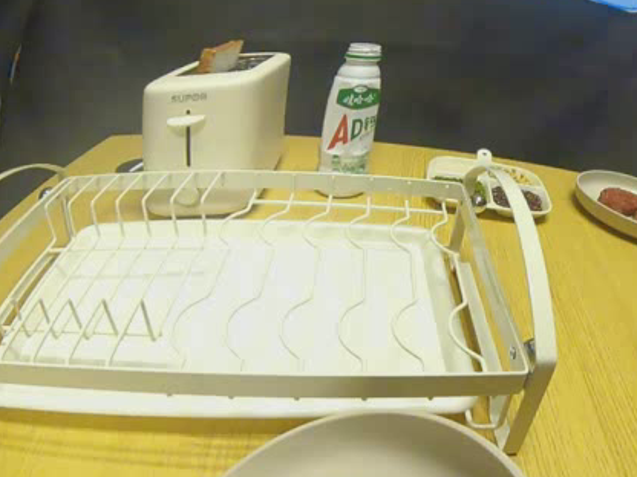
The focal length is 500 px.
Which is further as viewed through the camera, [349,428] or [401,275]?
[401,275]

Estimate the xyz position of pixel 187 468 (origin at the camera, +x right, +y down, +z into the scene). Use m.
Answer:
(-0.097, 0.148, 0.281)

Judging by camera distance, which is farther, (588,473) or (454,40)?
(454,40)

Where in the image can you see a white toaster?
[215,110]

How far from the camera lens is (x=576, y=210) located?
0.66 meters

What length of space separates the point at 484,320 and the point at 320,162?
278 mm

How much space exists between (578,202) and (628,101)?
0.31m

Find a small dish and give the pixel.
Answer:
(498,185)

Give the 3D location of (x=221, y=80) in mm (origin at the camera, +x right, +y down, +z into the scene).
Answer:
(-104, -162, 430)

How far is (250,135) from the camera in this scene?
18.30 inches

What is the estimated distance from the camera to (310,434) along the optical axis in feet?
0.65

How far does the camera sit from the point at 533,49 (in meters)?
0.77

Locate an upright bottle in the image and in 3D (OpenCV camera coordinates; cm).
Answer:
(352, 107), at (2.2, -14.8, 49.2)

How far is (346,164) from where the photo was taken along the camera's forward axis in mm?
521

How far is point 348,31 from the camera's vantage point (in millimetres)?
783

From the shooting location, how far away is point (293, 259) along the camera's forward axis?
0.46 metres

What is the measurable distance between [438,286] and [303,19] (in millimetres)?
604

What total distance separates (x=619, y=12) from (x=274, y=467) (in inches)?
36.35

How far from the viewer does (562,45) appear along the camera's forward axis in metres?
0.76

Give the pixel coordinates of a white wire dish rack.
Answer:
[222, 297]

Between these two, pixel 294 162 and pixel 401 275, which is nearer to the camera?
pixel 401 275
